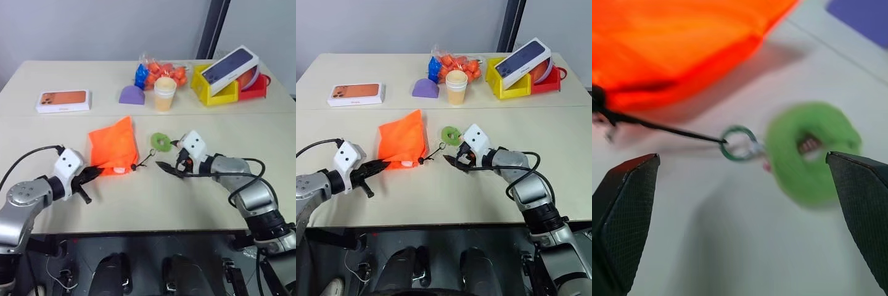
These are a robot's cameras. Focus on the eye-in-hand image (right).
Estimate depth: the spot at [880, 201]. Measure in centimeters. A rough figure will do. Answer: 7 cm
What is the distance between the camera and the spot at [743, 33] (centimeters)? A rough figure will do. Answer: 19 cm
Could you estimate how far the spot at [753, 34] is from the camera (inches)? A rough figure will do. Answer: 8 in
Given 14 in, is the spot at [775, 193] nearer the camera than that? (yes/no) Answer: yes
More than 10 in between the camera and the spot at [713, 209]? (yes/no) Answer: no
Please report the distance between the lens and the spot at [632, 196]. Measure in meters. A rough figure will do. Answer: 0.07 m
